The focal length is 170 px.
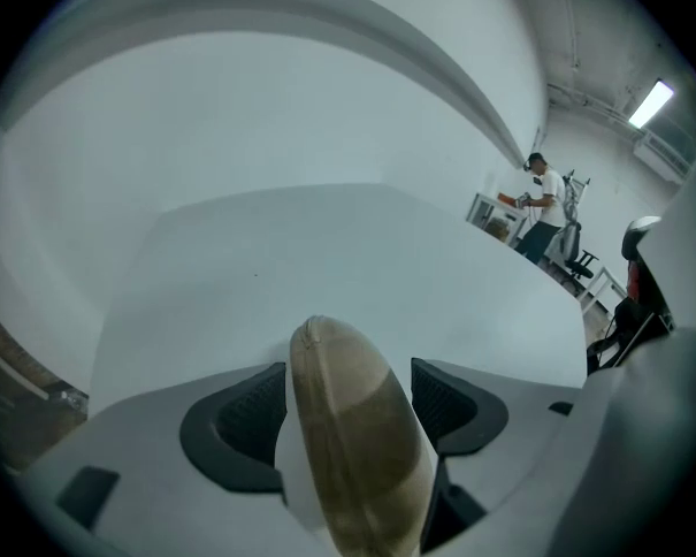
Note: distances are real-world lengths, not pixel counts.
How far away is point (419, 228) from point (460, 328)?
13.47 inches

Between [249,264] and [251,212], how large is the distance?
25.9 cm

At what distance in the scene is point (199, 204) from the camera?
495mm

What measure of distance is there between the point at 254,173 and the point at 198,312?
580 millimetres

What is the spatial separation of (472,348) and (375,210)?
482 mm

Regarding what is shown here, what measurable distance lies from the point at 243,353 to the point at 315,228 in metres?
0.319

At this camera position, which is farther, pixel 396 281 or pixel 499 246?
pixel 499 246

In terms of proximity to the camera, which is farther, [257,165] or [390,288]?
[257,165]

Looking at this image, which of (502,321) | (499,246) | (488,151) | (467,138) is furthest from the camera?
(488,151)

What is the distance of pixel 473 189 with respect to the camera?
61.12 inches

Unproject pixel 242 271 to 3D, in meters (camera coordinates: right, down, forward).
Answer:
(-0.186, -0.013, 0.278)

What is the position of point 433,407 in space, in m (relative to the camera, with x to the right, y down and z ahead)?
(0.039, 0.060, 0.065)

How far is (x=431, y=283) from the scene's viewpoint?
12.21 inches

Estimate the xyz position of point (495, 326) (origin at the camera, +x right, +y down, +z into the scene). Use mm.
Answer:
(257, 84, 246)

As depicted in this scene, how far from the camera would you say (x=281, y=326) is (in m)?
0.213

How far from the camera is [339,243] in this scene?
0.375 metres

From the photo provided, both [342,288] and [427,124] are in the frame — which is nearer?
[342,288]

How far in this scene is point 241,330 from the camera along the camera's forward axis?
0.653 feet

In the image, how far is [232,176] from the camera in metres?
0.514

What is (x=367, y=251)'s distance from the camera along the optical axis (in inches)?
14.31

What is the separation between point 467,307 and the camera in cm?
27.3

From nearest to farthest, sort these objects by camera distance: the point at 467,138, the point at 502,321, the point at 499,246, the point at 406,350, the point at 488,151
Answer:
the point at 406,350
the point at 502,321
the point at 499,246
the point at 467,138
the point at 488,151

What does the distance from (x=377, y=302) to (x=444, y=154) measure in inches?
52.90
